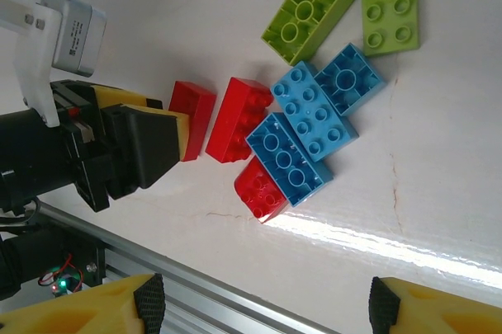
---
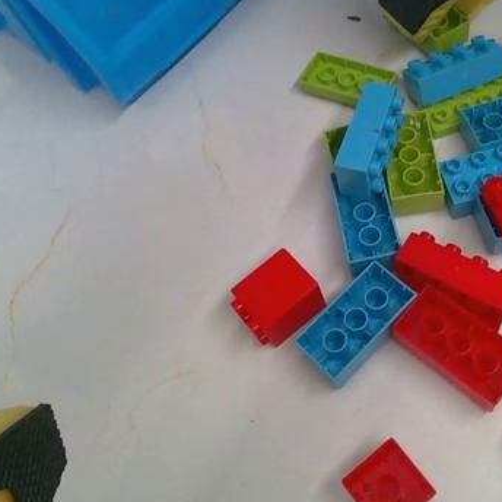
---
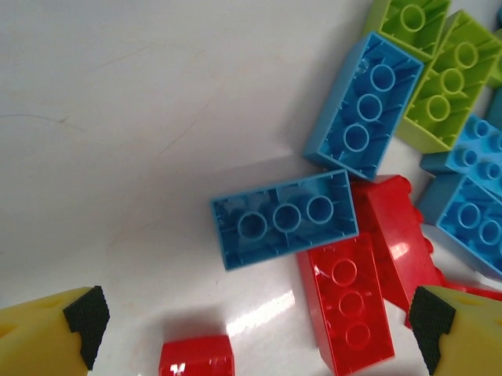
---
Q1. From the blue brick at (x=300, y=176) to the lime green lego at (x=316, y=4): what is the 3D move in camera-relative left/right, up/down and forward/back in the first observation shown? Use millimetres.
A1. 8mm right, 112mm up and 27mm back

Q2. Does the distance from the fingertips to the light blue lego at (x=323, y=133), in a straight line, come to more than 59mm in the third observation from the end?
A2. yes

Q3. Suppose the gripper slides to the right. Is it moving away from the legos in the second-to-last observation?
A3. no

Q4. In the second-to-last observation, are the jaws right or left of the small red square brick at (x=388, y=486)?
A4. left

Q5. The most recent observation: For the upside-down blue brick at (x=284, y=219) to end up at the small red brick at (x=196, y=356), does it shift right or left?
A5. left

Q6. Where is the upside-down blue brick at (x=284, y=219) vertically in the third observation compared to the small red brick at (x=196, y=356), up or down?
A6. up

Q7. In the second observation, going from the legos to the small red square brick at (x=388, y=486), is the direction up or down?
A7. down

